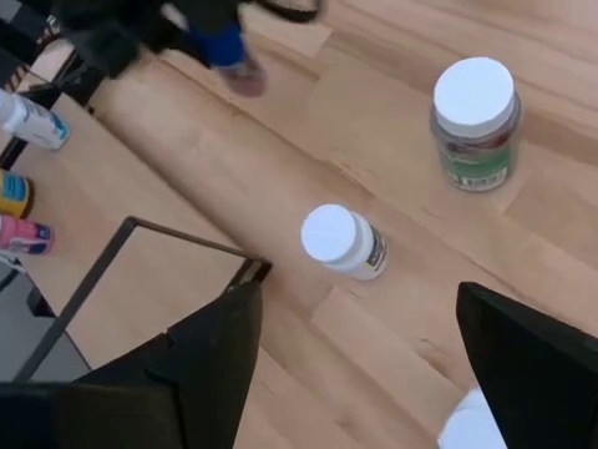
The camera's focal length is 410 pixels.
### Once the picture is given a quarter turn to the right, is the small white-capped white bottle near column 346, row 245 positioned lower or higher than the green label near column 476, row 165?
higher

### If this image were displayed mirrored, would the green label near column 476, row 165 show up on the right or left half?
left

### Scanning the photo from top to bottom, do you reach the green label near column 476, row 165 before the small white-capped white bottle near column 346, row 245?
yes

